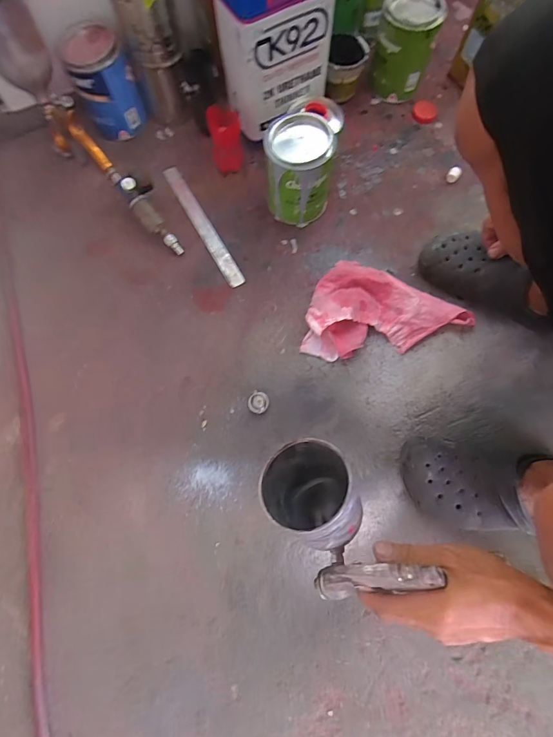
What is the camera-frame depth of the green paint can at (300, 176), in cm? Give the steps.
Edges: (306, 112), (286, 225)
Actual size across the view: about 19.3 cm
Size in the image = sqrt((306 - 286)^2 + (225 - 112)^2) = 115 px
Focal length: about 370 px
Distance = focal length * actual size / size in the image = 370 * 19.3 / 115 = 62.1 cm
